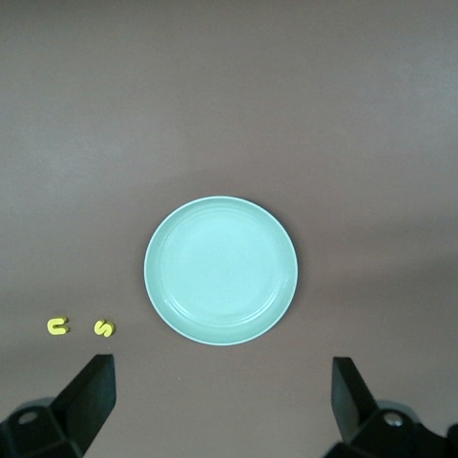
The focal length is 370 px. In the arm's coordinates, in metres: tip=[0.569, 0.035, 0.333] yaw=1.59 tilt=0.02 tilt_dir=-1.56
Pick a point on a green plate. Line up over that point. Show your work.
Green plate: pixel (219, 270)
Spot straight below the gripper: (245, 246)
Error right in the picture ≈ -0.035 m
Error up in the picture ≈ -0.032 m
Picture right, in the arm's axes = (cos(yaw), sin(yaw)) = (cos(1.59), sin(1.59)) = (-0.019, 1.000)
Picture up, in the arm's axes = (-sin(yaw), cos(yaw)) = (-1.000, -0.019)
Move = error right * picture right + error up * picture up = -0.035 * (-0.019, 1.000) + (-0.032) * (-1.000, -0.019) = (0.033, -0.034) m
Target = tip + move = (0.569, 0.035) + (0.033, -0.034) = (0.602, 0.001) m
Distance to move = sqrt(0.033^2 + (-0.034)^2) = 0.047 m
Lined up to begin with (within 0.02 m)? 0.047 >= 0.02, so no
